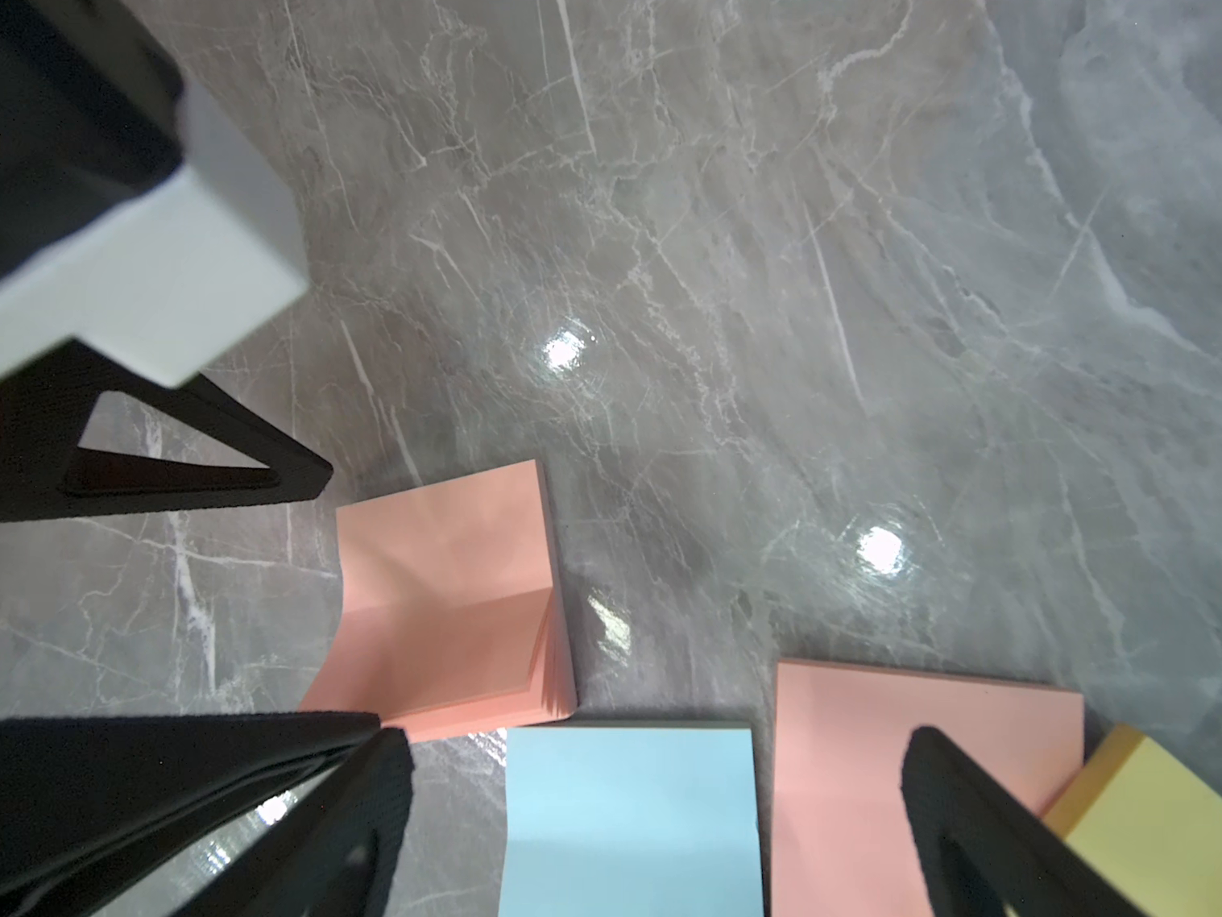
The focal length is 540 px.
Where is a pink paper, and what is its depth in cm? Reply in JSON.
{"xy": [451, 657], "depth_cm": 16.0}
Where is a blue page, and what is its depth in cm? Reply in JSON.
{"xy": [634, 836], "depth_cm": 15.8}
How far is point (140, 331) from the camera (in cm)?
7.3
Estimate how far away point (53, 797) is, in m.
0.08
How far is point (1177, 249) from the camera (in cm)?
15.6
